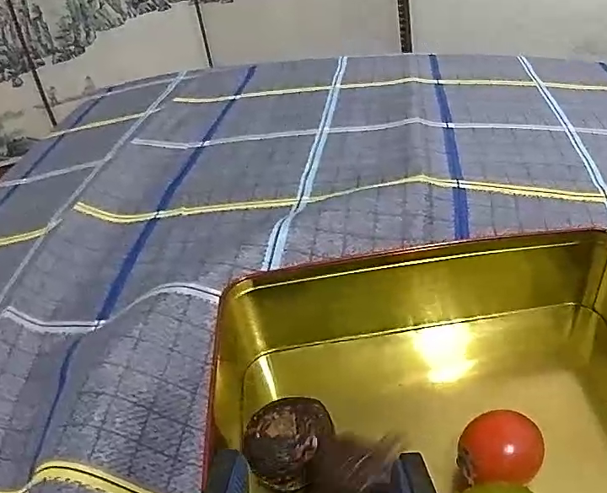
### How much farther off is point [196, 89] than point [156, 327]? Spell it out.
three hundred twenty-nine millimetres

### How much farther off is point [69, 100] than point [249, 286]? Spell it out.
one thousand fifty-five millimetres

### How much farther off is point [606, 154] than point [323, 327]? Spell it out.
one hundred twenty-five millimetres

